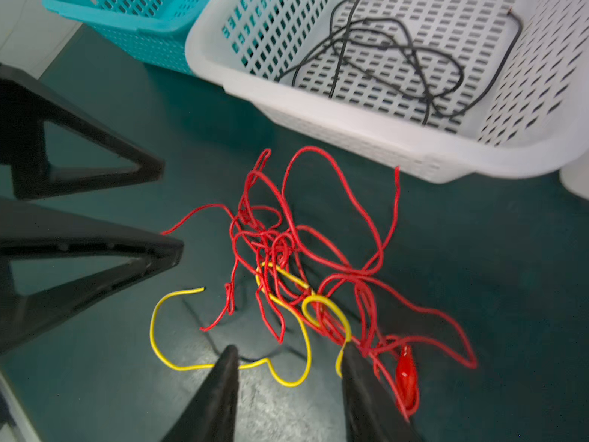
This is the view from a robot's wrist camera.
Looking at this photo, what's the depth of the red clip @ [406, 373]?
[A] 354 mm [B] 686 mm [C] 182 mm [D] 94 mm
C
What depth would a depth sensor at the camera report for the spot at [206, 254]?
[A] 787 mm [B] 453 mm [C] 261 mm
C
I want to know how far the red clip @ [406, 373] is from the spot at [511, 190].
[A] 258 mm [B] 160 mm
B
